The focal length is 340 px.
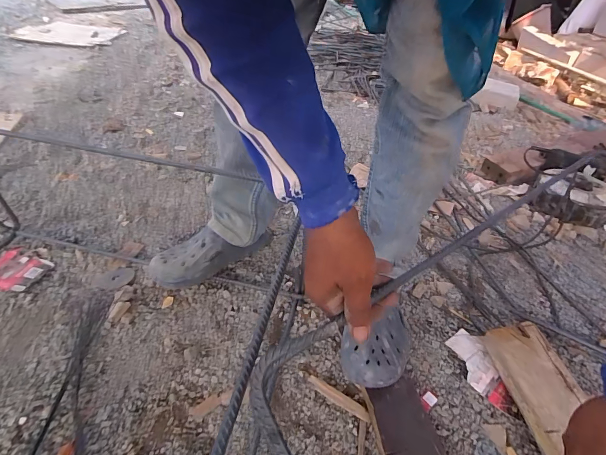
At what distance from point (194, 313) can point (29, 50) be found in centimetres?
200.8

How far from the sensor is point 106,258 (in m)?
0.778

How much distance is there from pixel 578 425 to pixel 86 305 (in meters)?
0.764

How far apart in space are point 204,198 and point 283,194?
712 mm

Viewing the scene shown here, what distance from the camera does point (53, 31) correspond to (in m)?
2.181

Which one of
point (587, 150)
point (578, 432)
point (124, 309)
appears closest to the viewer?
point (578, 432)

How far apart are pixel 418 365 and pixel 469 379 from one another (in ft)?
0.280

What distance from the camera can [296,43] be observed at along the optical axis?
0.272 m

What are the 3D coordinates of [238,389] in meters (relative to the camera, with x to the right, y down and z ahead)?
(-0.055, 0.142, 0.308)

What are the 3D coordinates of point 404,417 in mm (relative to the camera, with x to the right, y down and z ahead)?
(156, 288, 508)

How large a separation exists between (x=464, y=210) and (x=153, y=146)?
3.238 ft

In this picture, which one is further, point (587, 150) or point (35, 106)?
point (35, 106)

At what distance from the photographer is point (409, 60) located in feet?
1.295

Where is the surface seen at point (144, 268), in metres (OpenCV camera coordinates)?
(-0.333, 0.087, 0.761)

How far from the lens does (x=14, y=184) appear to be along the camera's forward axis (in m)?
0.976

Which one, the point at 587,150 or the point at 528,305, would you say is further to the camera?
the point at 587,150

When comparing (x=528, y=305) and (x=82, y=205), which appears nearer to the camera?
(x=528, y=305)

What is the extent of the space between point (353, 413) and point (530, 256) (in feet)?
1.908

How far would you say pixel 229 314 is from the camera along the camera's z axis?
2.217 feet

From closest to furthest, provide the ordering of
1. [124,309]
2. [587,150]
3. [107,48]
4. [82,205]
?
[124,309] → [82,205] → [587,150] → [107,48]

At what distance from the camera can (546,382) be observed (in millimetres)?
509

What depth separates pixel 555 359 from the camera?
21.06 inches

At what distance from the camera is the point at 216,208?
0.728 meters
